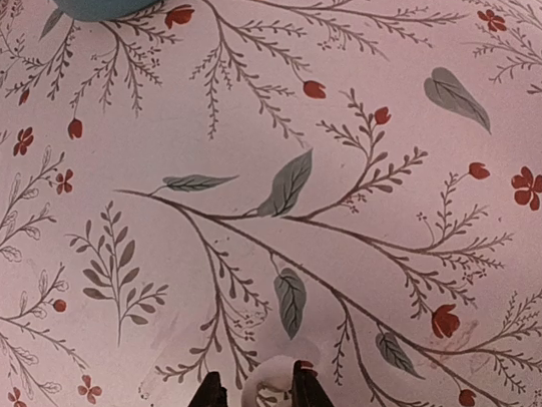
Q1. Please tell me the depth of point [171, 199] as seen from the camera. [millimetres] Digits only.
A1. 126

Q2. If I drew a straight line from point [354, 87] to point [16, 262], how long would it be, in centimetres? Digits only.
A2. 17

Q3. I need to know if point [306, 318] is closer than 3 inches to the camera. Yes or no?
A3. no

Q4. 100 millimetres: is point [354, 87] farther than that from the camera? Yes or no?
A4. yes

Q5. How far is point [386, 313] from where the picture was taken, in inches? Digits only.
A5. 4

